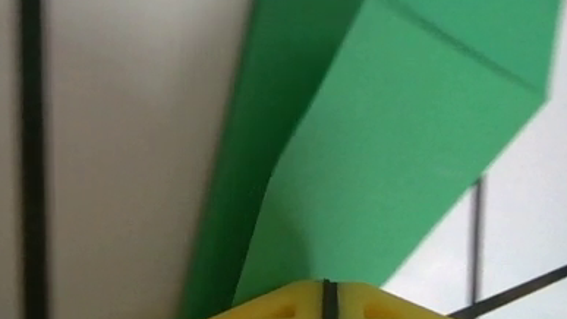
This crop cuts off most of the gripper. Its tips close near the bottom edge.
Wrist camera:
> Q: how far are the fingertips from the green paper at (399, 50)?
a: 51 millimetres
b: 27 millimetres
a
